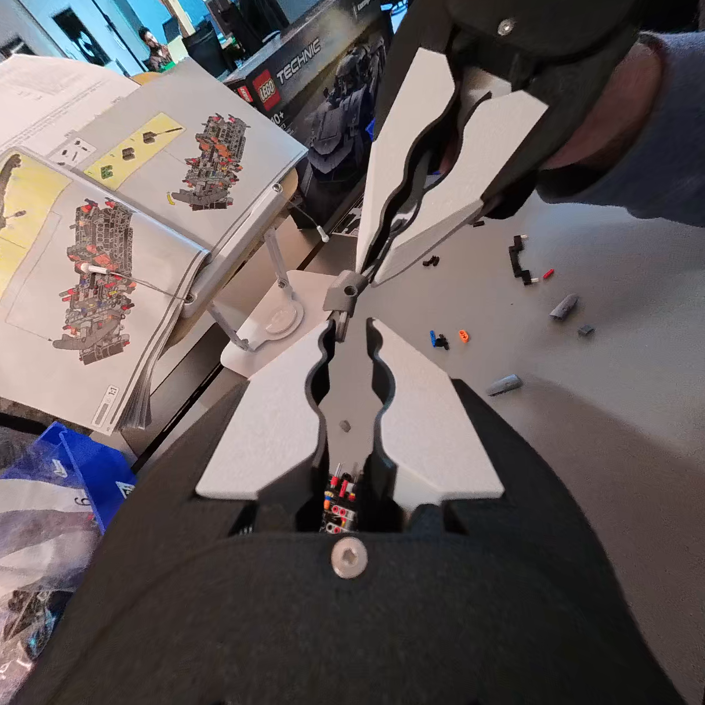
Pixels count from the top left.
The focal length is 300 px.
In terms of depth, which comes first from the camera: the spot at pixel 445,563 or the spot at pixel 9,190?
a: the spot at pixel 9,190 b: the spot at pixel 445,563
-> b
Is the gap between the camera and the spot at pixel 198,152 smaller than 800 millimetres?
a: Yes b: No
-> a
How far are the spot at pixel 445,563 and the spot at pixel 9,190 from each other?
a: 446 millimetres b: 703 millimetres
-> a
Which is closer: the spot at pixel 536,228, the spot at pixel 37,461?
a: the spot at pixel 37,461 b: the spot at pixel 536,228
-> a
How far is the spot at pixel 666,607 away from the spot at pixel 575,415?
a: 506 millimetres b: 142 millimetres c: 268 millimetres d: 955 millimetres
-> b
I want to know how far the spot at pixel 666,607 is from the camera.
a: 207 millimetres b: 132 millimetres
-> a
